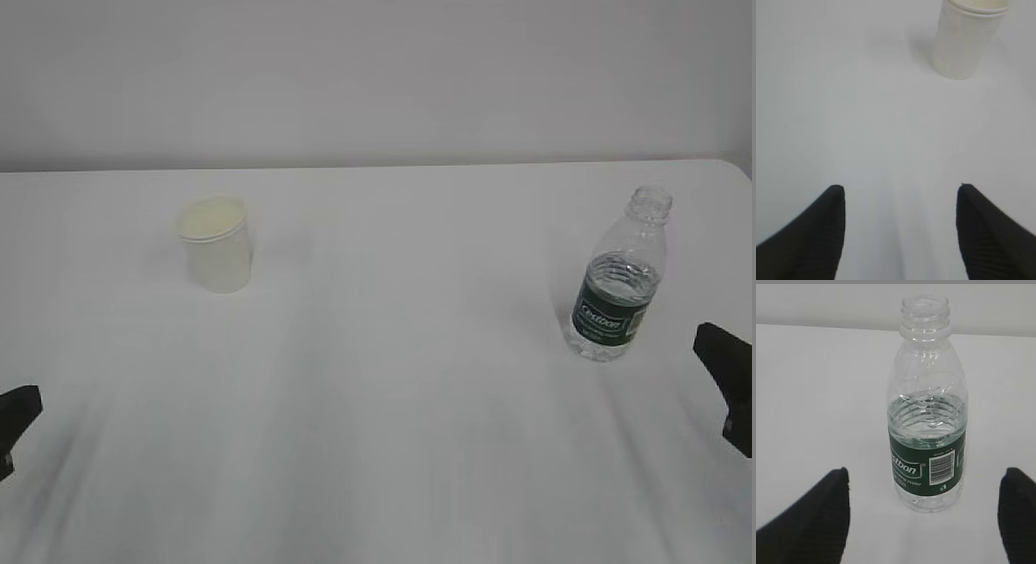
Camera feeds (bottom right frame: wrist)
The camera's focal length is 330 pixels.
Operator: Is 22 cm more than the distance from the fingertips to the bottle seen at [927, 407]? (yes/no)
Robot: yes
